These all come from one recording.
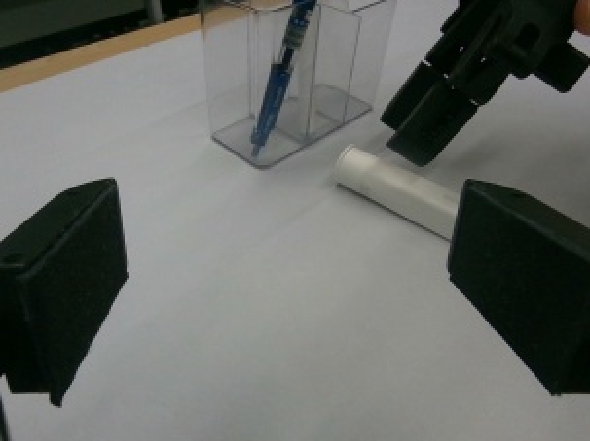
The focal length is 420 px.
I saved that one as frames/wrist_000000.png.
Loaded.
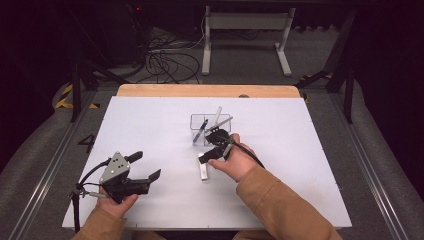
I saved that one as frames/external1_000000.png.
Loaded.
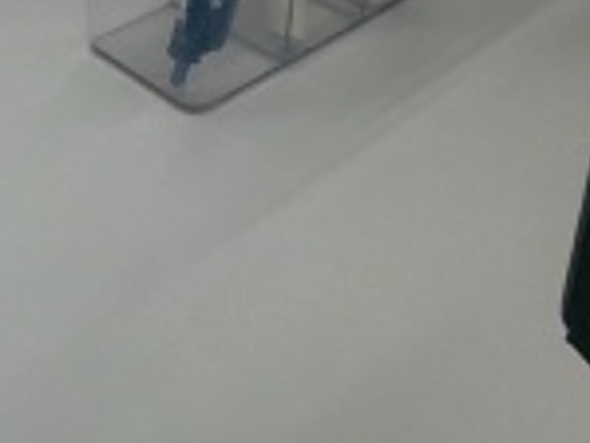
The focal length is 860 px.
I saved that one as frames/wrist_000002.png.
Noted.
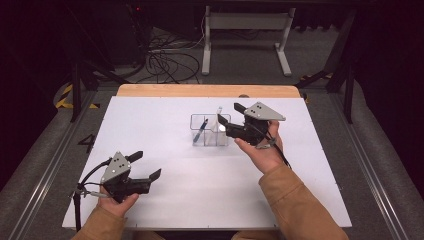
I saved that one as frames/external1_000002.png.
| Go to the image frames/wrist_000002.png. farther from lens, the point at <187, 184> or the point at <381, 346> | The point at <187, 184> |
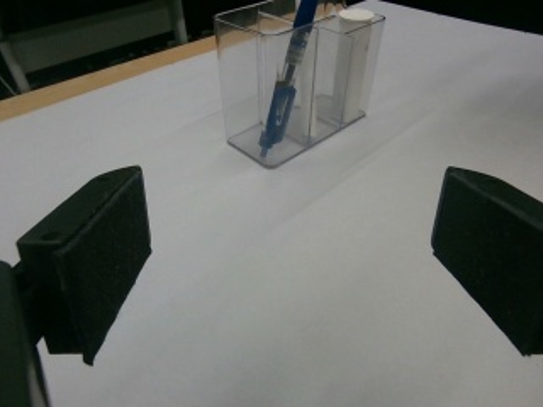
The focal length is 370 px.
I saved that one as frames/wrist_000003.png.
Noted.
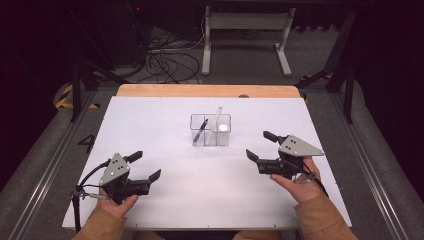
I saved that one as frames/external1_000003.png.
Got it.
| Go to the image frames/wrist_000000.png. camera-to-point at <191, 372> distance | 18.1 centimetres |
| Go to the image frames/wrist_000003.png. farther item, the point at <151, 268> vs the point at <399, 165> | The point at <399, 165> |
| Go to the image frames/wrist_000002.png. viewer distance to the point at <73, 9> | 32.3 centimetres |
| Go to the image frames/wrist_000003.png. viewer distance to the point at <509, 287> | 8.2 centimetres |
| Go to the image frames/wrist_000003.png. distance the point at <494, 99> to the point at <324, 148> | 19.6 centimetres |
